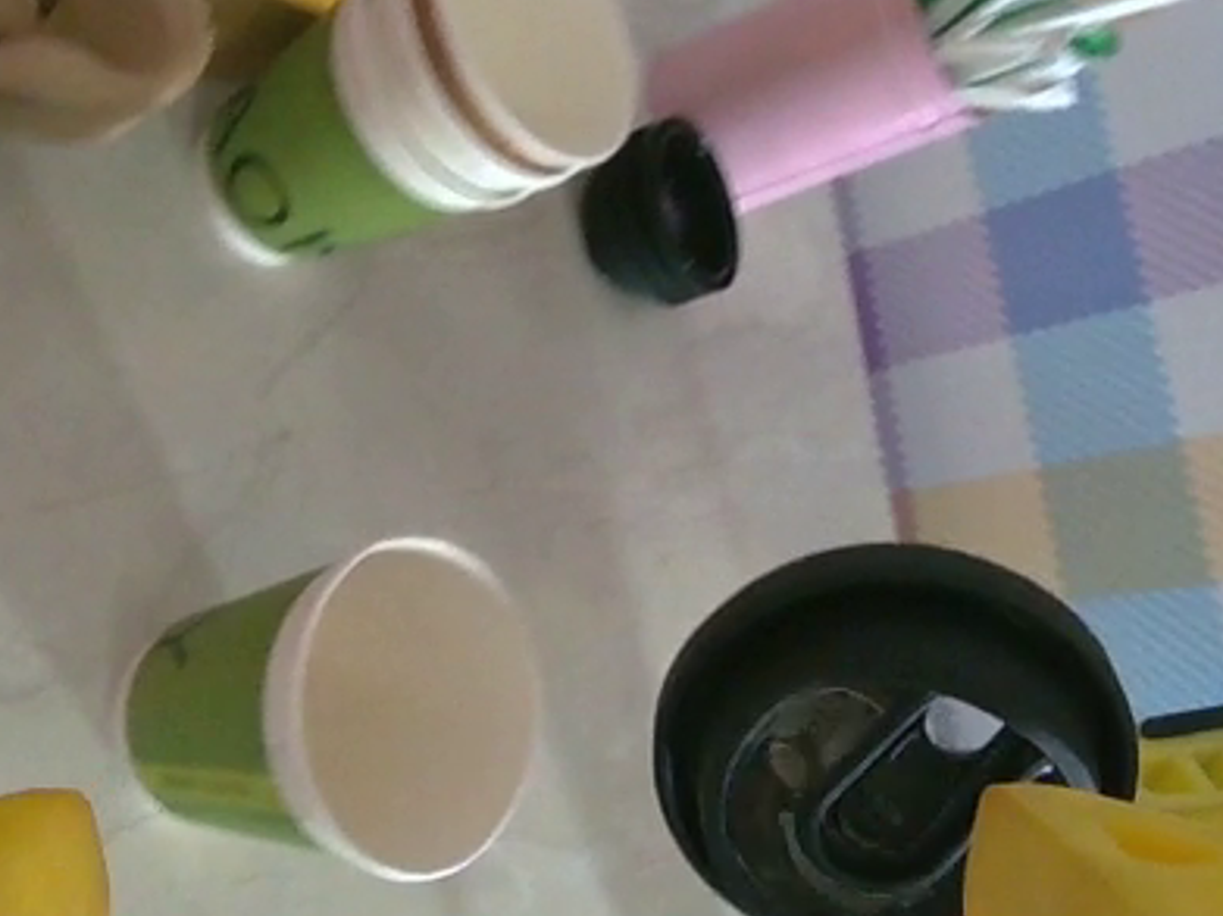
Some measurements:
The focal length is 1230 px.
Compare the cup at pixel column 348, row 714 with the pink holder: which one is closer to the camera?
cup

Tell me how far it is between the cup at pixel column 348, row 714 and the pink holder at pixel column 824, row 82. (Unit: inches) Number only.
15.9

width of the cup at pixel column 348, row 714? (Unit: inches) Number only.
3.2

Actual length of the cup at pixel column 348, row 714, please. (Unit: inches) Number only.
4.5

